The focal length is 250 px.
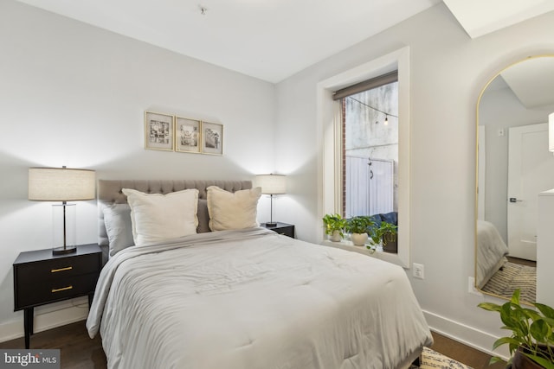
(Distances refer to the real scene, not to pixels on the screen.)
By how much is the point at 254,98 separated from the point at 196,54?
3.10ft

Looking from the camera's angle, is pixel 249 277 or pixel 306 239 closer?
pixel 249 277

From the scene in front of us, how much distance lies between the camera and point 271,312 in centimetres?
106

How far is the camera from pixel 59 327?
7.35 ft

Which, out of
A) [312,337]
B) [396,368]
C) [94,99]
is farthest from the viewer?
[94,99]

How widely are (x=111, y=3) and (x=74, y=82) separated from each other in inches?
30.7

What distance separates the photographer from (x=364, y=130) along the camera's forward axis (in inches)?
143

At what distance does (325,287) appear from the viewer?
4.32 feet

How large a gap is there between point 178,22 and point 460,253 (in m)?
3.19

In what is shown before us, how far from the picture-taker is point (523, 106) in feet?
5.76

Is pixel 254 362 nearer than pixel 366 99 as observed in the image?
Yes

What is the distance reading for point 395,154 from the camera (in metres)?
3.40

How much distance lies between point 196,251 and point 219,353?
3.96 feet

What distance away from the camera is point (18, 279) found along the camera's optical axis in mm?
1799

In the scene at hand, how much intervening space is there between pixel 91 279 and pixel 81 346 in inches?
19.3

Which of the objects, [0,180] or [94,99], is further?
[94,99]

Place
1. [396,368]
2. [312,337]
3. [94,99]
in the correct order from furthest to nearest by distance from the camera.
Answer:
[94,99], [396,368], [312,337]

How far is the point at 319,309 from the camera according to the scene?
1125 millimetres

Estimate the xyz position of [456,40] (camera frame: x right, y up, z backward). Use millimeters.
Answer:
(1439, 1158, -2037)

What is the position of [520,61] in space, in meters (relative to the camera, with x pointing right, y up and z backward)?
(1.69, 0.85, -1.76)

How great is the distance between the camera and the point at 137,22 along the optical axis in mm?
2398

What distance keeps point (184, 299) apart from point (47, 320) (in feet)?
6.60

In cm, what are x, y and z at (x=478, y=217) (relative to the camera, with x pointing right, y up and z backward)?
(153, -25, -194)
